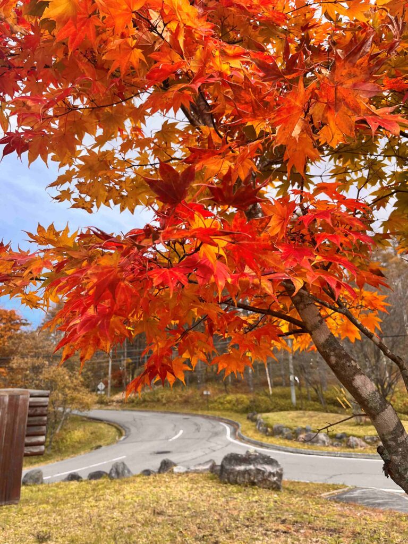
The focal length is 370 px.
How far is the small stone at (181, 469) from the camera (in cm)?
724.0
